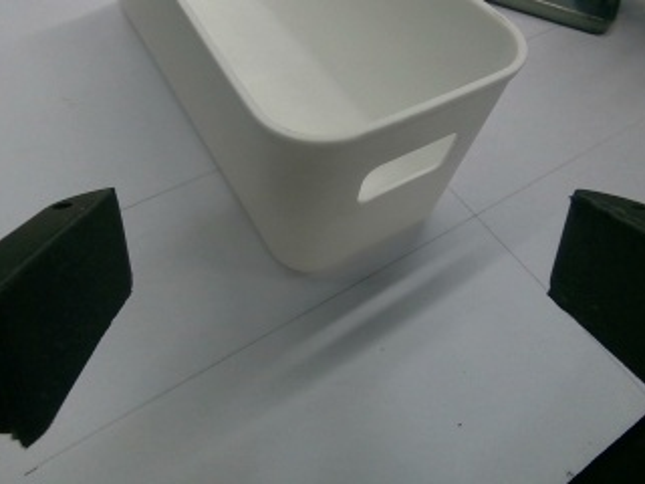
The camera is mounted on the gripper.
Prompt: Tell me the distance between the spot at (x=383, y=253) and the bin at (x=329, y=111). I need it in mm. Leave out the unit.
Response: 95

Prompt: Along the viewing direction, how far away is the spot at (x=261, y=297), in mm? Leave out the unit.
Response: 195

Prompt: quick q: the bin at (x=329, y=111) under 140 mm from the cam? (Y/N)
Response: N

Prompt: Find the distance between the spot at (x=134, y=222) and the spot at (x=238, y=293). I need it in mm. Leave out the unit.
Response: 66

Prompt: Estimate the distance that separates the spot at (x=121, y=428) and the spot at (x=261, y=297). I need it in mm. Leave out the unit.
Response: 74

